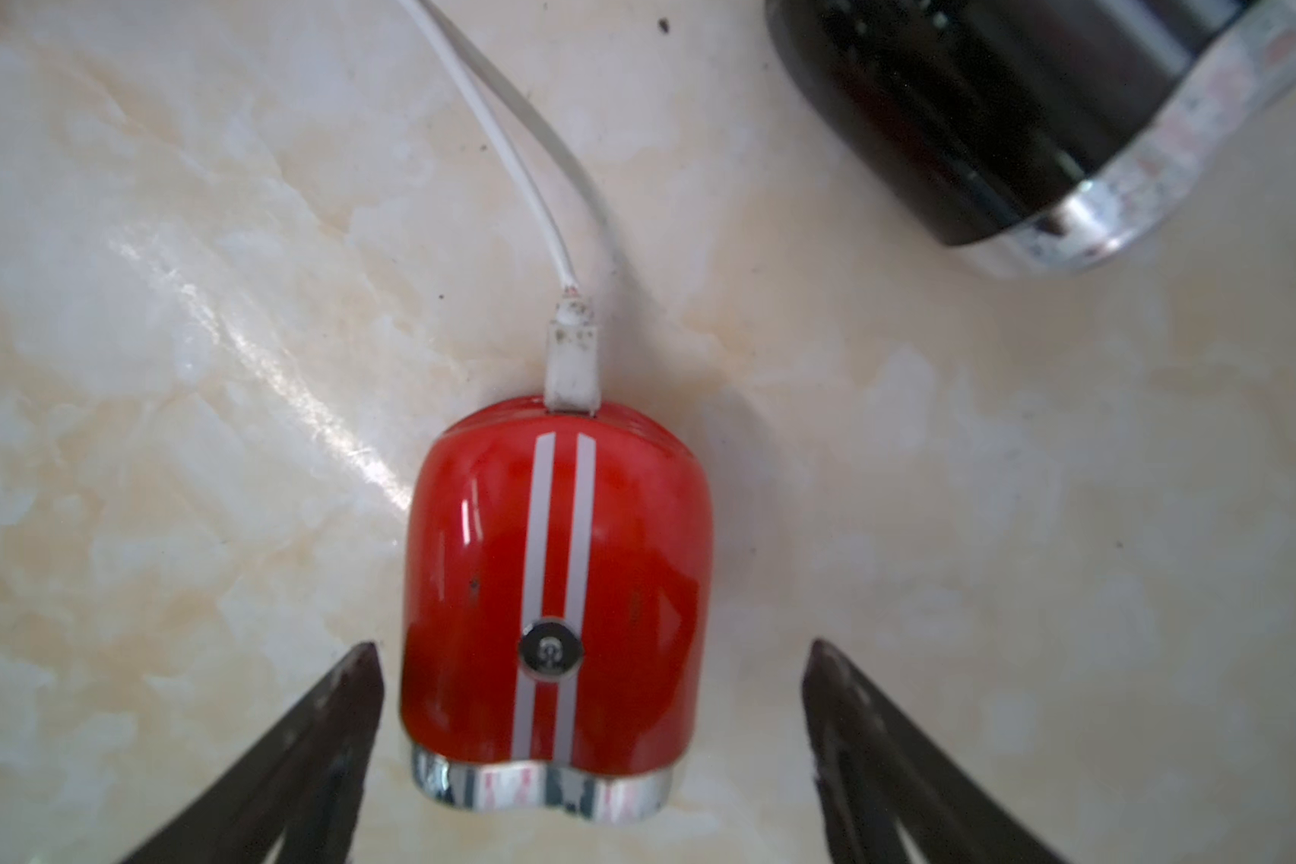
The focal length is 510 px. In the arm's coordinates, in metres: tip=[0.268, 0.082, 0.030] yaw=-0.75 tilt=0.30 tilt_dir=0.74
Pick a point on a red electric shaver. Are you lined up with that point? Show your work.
Red electric shaver: at (557, 583)
Going straight down, the gripper lands at: (594, 680)
Offset right in the image: about -0.006 m
Offset up in the image: about 0.026 m
Image right, in the arm's axes = (cos(yaw), sin(yaw)) = (cos(-0.75), sin(-0.75)) = (0.732, -0.682)
Image up, in the arm's axes = (-sin(yaw), cos(yaw)) = (0.682, 0.732)
Move = offset right * image right + offset up * image up = -0.006 * (0.732, -0.682) + 0.026 * (0.682, 0.732) = (0.013, 0.023) m
Goal = tip + move = (0.268, 0.082) + (0.013, 0.023) = (0.281, 0.105) m
Distance to move = sqrt(0.013^2 + 0.023^2) = 0.026 m
Lined up (within 0.02 m)? 0.026 >= 0.02, so no
